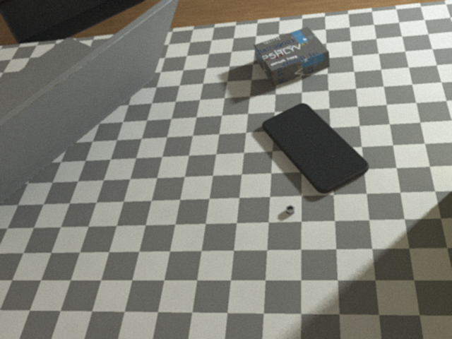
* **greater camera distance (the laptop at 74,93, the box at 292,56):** box
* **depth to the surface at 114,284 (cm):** 56.6
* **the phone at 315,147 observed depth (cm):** 63.6
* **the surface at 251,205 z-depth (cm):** 60.5
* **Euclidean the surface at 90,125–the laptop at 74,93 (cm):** 14.8
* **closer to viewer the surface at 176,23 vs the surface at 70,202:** surface at 70,202
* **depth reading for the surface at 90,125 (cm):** 73.7
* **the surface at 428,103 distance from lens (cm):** 66.3
